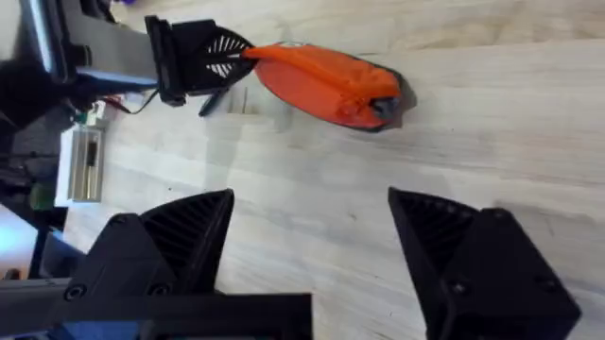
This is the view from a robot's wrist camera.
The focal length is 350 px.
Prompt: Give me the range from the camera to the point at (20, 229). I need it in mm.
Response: 1350 mm

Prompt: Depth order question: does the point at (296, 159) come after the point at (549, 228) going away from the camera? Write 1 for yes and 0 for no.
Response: 1

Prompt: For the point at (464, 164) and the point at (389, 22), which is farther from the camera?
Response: the point at (389, 22)

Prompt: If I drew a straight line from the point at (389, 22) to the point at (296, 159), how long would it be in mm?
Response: 219 mm

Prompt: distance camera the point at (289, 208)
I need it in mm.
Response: 492 mm

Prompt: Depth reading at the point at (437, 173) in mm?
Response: 381 mm

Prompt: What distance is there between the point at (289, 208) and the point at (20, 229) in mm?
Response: 1407 mm

